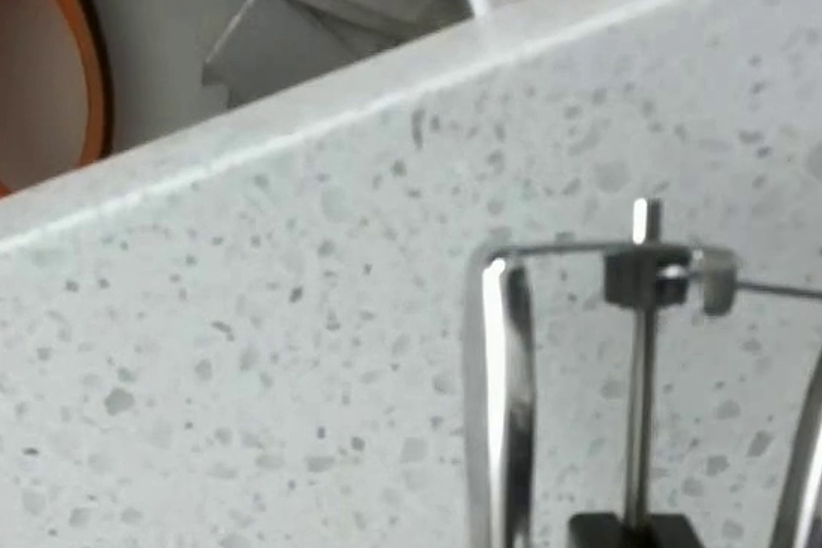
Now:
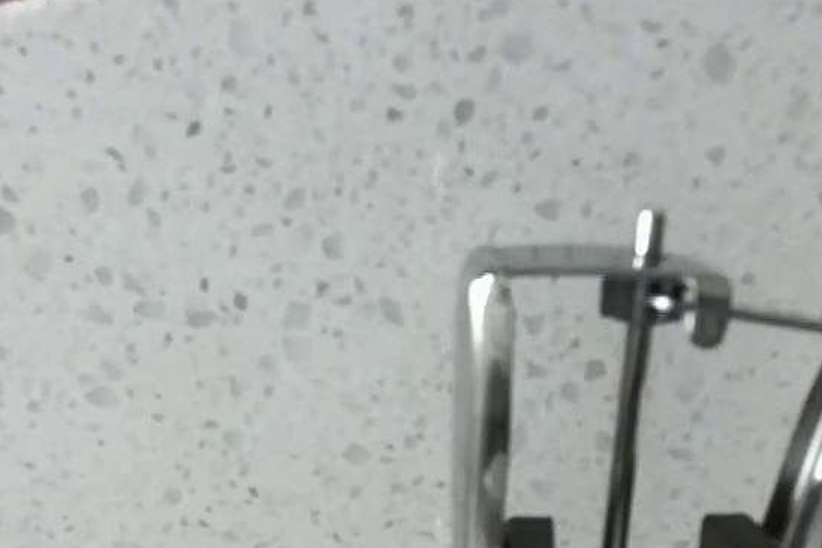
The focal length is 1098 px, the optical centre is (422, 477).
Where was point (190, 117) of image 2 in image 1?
[292, 284]
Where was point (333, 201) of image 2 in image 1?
[439, 342]
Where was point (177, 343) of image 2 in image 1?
[301, 488]
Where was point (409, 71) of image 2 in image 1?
[504, 213]
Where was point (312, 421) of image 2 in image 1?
[438, 542]
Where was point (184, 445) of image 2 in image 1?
out of view
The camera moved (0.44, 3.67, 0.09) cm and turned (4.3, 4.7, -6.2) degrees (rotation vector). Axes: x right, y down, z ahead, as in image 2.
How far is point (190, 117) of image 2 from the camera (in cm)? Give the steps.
Same point in image 1: (292, 284)
Lens distortion: small
Without the rotation = (292, 284) rotated by (-4.3, -4.7, 6.2) degrees = (219, 348)
Disparity in y = 348 - 117 = 231 px
Pixels from centre = 348 - 477 = -129 px
Depth = (focal length · move down - pixels from centre · move ahead) / disparity = (1098 · 3.67 - (-129) · 0.09) / 231 = (4029.66 - (-11.61)) / 231 = 4041.27 / 231 = 17.5 cm
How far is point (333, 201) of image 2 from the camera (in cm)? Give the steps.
Same point in image 1: (439, 342)
Lens distortion: small
Without the rotation = (439, 342) rotated by (-4.3, -4.7, 6.2) degrees = (359, 423)
Disparity in y = 423 - 201 = 222 px
Pixels from centre = 423 - 477 = -54 px
Depth = (focal length · move down - pixels from centre · move ahead) / disparity = (1098 · 3.67 - (-54) · 0.09) / 222 = (4029.66 - (-4.86)) / 222 = 4034.52 / 222 = 18.2 cm
